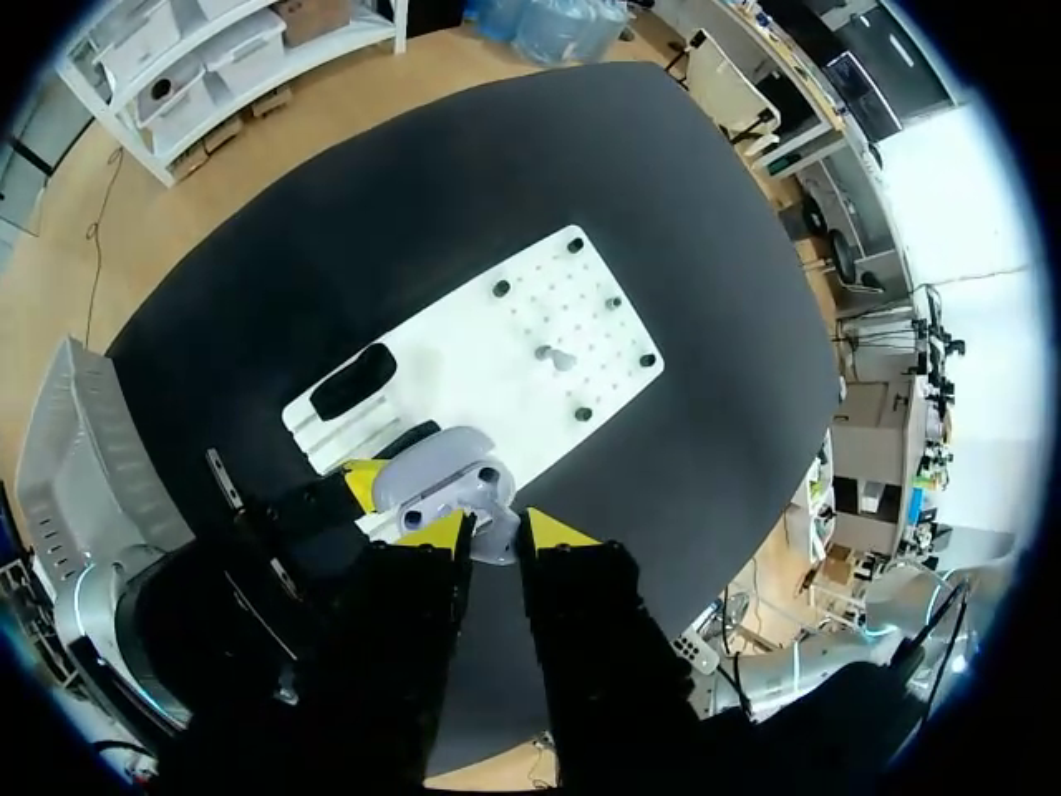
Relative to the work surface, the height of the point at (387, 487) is 6.0 in.
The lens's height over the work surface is 10.7 in.
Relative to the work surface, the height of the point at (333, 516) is 5.4 in.
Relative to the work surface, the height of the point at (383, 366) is 1.6 in.
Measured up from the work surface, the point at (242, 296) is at 0.0 in.
